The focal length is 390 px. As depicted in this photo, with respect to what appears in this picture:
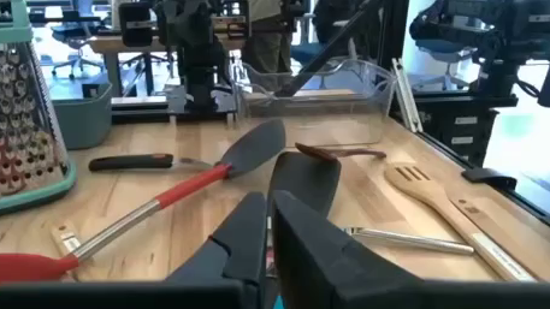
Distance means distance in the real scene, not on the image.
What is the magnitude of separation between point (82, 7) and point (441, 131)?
171.88 inches

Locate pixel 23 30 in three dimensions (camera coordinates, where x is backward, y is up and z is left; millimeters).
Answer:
(-381, 131, 267)

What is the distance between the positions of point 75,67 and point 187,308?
4.97 metres

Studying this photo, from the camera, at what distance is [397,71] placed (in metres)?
0.74

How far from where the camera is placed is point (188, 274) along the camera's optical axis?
0.202 feet

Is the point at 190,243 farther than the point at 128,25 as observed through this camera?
No

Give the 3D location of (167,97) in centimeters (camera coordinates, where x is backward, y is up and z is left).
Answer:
(-78.7, 11.7, 22.3)

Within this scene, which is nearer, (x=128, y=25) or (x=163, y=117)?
(x=128, y=25)

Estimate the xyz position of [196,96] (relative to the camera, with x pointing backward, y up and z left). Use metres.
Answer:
(-0.720, 0.109, 0.148)

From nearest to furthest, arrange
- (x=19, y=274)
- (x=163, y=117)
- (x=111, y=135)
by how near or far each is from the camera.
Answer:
(x=19, y=274) → (x=111, y=135) → (x=163, y=117)

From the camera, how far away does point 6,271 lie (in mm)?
288

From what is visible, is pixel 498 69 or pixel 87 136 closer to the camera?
pixel 87 136

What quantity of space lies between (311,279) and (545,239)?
43.8cm

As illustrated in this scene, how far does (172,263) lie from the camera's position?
0.36m

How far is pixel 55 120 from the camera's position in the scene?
440mm

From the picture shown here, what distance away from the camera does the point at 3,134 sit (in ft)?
1.30

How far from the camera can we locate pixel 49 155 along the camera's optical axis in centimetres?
43.2

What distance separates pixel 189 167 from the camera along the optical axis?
1.785ft

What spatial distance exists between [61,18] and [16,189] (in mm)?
4427

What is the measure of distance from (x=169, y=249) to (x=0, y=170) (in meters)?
0.21

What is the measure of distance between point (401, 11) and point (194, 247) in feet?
1.89

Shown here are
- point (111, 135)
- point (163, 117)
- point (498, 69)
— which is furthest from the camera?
point (498, 69)

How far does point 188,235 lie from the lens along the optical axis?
15.80 inches
